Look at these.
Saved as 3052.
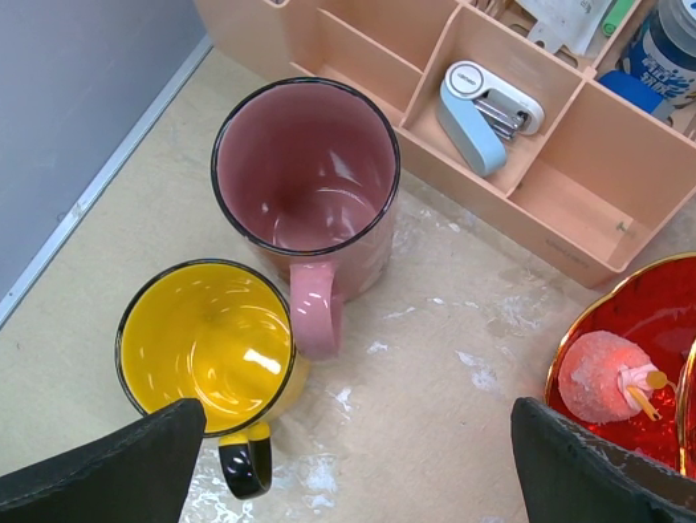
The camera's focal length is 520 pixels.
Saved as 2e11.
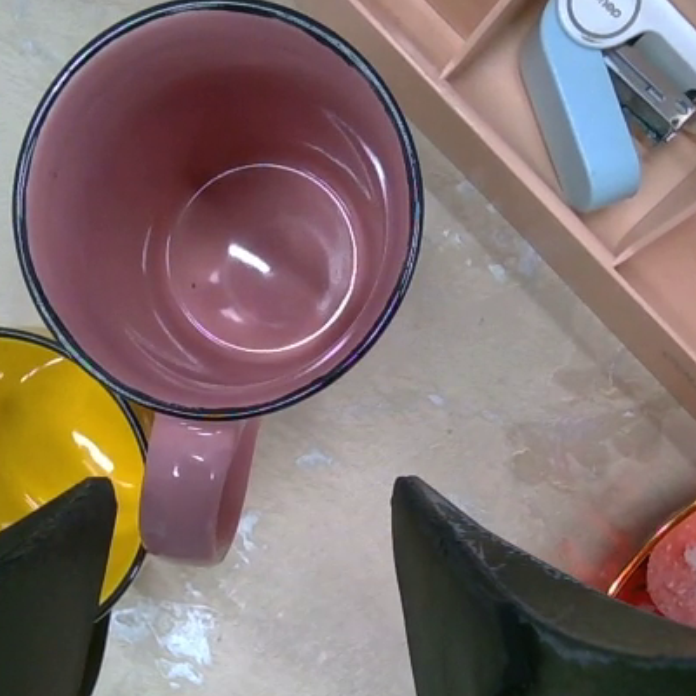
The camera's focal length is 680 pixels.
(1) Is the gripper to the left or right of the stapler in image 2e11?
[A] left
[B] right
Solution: A
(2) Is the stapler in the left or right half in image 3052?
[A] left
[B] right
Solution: B
